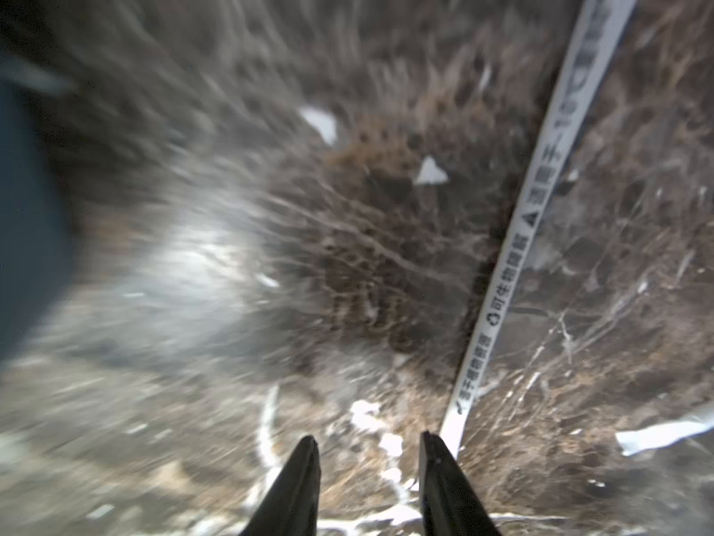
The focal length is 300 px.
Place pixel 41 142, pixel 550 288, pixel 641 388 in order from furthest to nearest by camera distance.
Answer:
pixel 641 388 > pixel 550 288 > pixel 41 142

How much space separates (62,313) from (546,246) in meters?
0.137

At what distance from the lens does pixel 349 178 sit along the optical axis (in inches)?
2.96

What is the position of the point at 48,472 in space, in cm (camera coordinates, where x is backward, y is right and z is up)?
(-11.1, -11.1, -6.9)

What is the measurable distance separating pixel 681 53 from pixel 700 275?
70 mm

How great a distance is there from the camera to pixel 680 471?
0.154 m

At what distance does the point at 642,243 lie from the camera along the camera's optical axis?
0.091 metres

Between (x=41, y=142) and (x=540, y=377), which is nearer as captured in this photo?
(x=41, y=142)

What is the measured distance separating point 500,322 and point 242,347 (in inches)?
3.30

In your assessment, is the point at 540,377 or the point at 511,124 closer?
the point at 511,124

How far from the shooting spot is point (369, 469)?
128 mm

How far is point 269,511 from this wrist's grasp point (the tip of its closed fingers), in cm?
3.9

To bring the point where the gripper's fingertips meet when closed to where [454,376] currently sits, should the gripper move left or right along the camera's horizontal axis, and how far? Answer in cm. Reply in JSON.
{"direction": "right", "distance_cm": 3.2}

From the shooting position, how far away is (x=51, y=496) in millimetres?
116

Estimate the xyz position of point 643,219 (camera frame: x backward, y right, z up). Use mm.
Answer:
(-87, 86, 13)

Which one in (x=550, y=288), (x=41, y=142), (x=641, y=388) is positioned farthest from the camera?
(x=641, y=388)

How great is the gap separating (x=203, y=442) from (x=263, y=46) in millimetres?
118

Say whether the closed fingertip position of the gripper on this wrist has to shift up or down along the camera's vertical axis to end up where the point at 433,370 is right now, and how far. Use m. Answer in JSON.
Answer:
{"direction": "up", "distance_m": 0.019}

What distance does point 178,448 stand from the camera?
0.365 ft

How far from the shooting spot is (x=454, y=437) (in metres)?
0.123

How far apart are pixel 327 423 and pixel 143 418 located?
62mm

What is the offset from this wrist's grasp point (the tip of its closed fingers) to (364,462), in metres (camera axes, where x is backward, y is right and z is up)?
(-0.031, -0.001, -0.024)

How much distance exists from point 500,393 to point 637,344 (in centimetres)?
5.3

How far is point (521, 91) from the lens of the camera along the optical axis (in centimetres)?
7.0

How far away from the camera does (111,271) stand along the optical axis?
0.080 m

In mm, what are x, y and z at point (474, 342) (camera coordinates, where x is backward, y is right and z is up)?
(-102, 41, -24)

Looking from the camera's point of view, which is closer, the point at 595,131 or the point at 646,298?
the point at 595,131
